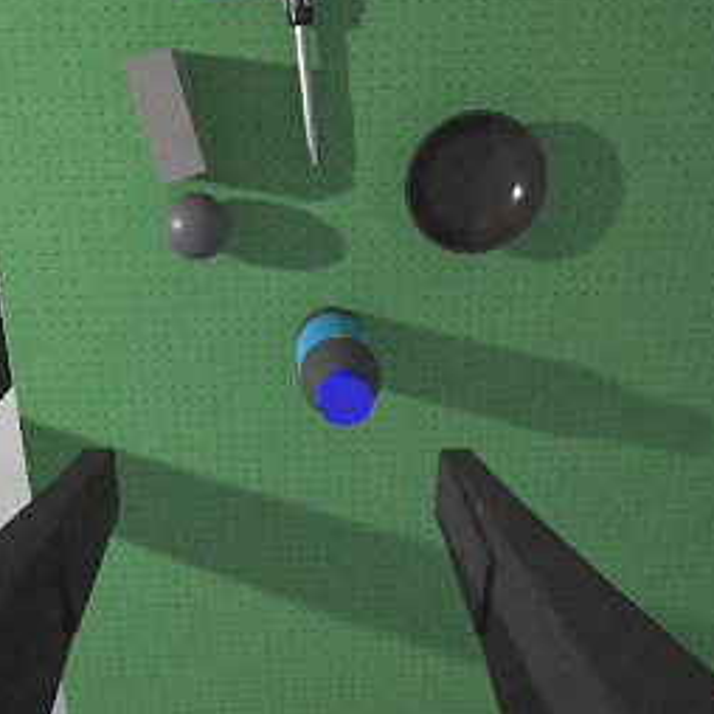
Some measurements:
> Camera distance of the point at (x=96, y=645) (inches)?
about 22.2 in
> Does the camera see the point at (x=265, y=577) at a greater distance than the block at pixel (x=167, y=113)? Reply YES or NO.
YES
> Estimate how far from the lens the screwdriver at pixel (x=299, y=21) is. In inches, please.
about 15.7 in
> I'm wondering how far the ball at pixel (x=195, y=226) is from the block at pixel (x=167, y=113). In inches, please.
about 2.6 in
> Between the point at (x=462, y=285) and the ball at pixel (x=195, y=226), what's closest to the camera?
the ball at pixel (x=195, y=226)
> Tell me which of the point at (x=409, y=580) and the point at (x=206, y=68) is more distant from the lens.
the point at (x=409, y=580)
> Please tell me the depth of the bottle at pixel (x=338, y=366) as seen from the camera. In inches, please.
about 16.0 in
